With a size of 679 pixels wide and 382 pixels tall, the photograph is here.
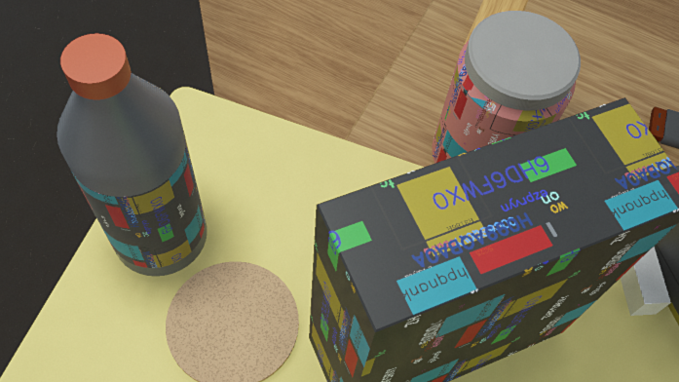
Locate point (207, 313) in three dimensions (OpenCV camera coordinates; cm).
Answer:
(-8.9, 8.3, 48.3)

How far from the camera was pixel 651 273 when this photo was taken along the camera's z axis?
49.3 centimetres

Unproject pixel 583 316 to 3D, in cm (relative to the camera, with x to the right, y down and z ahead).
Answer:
(17.2, 8.8, 50.1)

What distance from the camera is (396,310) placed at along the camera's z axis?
0.29 meters

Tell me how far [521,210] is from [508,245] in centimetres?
1.9

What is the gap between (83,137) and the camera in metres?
0.37

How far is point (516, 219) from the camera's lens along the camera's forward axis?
0.32 m

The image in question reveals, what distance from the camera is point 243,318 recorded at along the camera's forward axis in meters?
0.48

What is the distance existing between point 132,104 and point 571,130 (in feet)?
0.71

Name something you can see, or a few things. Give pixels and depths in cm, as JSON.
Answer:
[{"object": "jar", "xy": [507, 82], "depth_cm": 43.9}, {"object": "coaster", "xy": [232, 325], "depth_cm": 48.0}, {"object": "block", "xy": [645, 286], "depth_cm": 48.8}, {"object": "box", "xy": [483, 253], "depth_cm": 30.7}]

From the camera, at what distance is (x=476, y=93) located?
45.5cm

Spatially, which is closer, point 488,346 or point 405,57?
point 488,346

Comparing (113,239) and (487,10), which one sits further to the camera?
(487,10)

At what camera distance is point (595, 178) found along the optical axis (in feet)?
1.08

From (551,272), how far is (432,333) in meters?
0.06

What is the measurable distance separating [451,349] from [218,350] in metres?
0.17

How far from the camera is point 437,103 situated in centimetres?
58.5
